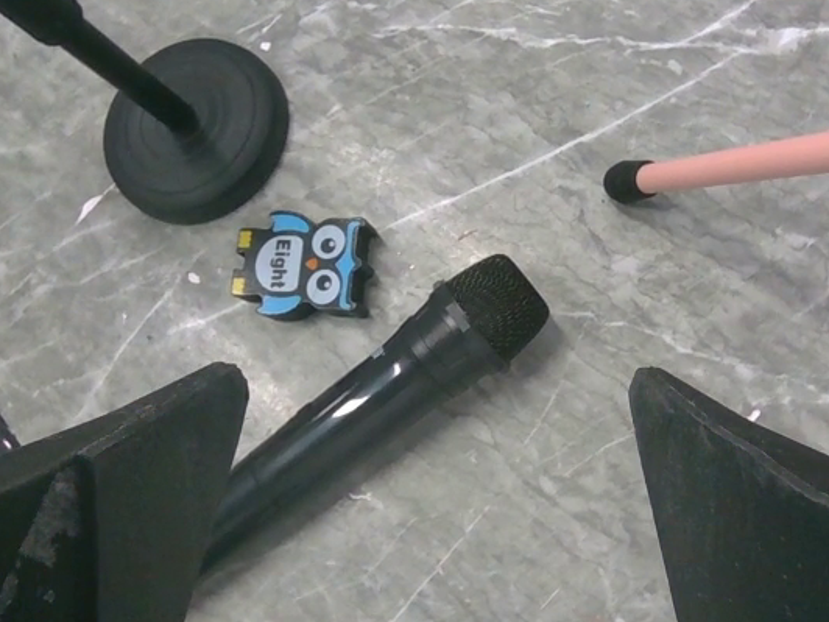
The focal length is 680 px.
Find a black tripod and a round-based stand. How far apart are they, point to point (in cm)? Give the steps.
Black tripod: pixel (195, 136), depth ≈ 37.1 cm
Round-based stand: pixel (186, 176), depth ≈ 36.9 cm
Offset in the image plane ≈ 2.3 cm
Depth offset = 37.1 - 36.9 = 0.2 cm
Straight-line distance = √(offset in the image plane² + depth offset²) = √(2.3² + 0.2²) = 2.3 cm
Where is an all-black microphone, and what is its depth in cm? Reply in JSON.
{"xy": [457, 343], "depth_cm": 28.6}
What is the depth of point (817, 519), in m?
0.072
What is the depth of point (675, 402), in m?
0.121
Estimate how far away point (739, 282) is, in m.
0.311
